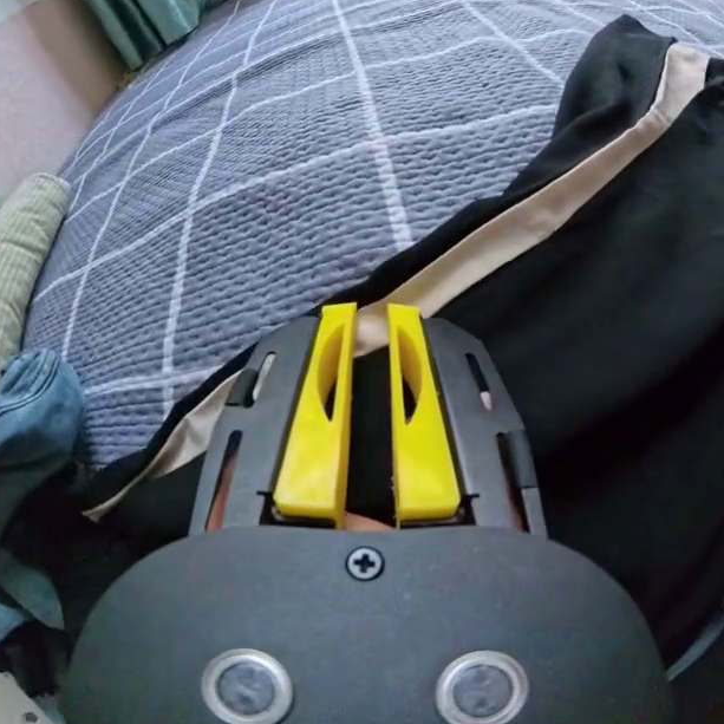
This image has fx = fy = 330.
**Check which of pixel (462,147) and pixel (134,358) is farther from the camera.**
pixel (134,358)

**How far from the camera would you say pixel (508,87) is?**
I'd say 23.0cm.

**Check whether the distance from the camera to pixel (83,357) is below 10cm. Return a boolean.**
false

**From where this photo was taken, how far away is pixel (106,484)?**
About 18.4cm from the camera.

